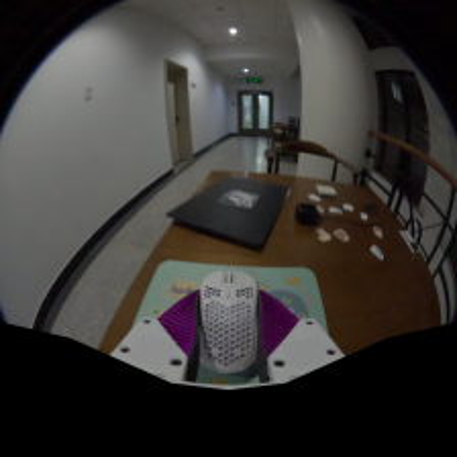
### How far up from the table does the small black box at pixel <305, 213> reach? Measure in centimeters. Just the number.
3.3

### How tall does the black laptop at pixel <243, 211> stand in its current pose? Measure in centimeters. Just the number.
1.6

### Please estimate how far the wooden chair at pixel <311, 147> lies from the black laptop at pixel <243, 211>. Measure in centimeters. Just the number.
108.3

